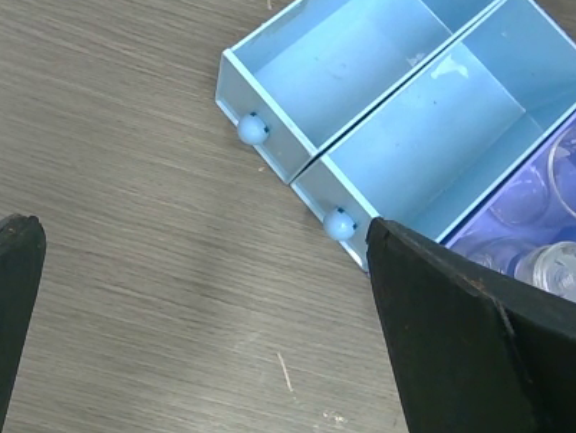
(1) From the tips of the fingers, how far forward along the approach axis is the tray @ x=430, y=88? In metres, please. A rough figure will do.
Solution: approx. 0.20 meters
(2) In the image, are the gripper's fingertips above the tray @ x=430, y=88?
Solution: no
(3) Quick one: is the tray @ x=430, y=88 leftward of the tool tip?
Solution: no
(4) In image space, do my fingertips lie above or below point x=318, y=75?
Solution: below
